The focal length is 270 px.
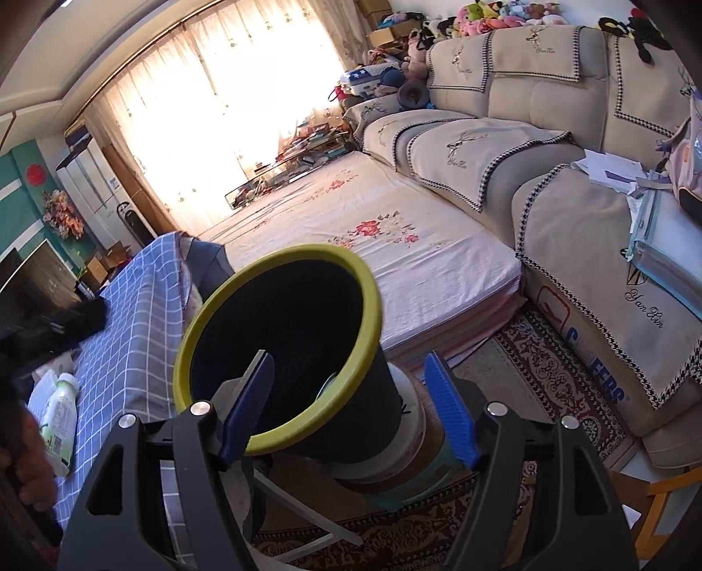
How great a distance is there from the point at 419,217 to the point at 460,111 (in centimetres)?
92.3

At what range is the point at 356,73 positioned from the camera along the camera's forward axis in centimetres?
160.0

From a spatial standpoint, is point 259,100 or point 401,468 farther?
point 259,100

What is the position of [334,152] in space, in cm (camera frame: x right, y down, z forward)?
(-12.2, -119.5, 217.6)

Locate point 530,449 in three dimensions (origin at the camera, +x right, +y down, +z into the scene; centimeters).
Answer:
(5.5, 4.8, 5.6)

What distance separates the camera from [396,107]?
1.60 meters

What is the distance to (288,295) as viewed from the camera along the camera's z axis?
329 mm

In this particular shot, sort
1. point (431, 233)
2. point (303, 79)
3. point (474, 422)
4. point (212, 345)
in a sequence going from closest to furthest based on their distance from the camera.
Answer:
point (474, 422) < point (212, 345) < point (431, 233) < point (303, 79)

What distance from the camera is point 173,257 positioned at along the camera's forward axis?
0.39 metres

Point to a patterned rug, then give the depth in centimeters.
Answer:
(557, 365), 63.0 centimeters

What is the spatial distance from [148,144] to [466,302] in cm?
300.6

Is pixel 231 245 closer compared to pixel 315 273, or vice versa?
pixel 315 273

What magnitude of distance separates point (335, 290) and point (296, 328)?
3.57 inches

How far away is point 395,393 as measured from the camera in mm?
321

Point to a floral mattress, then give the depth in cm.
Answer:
[373,245], 106.8 cm

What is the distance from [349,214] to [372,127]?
724mm

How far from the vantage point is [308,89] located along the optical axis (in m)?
2.06

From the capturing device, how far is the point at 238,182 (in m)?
2.43

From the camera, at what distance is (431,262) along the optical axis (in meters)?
0.88
